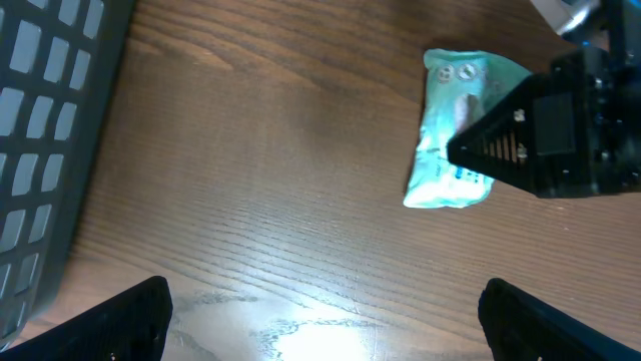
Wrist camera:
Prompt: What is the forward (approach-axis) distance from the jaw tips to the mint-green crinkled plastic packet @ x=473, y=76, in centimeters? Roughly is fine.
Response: approximately 17 cm

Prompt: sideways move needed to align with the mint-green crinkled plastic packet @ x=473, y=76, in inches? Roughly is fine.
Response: right 4 in

